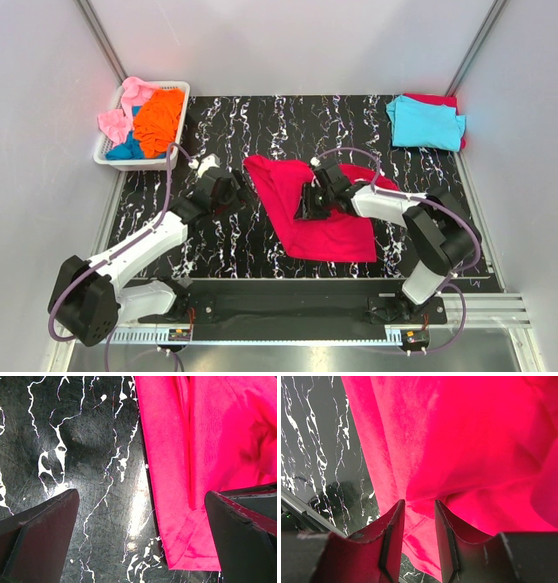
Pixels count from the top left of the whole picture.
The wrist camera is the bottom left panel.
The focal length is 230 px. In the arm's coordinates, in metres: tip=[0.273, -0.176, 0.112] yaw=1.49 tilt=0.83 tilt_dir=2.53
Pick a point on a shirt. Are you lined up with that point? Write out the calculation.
Shirt: pixel (220, 413)
Where the gripper would land, going straight down: (95, 471)
Gap right in the image ~ 0.150 m
Gap up in the image ~ 0.064 m
Image right, in the arm's axes = (cos(yaw), sin(yaw)) = (cos(1.49), sin(1.49)) = (0.081, 0.997)
Image up, in the arm's axes = (-sin(yaw), cos(yaw)) = (-0.997, 0.081)
Move = gap right * image right + gap up * image up = 0.150 * (0.081, 0.997) + 0.064 * (-0.997, 0.081) = (-0.052, 0.155) m
Goal = tip + move = (0.273, -0.176) + (-0.052, 0.155) = (0.221, -0.021) m
Length of the move = sqrt((-0.052)**2 + 0.155**2) = 0.163 m
Lined up (within 0.02 m)? 0.163 >= 0.02, so no
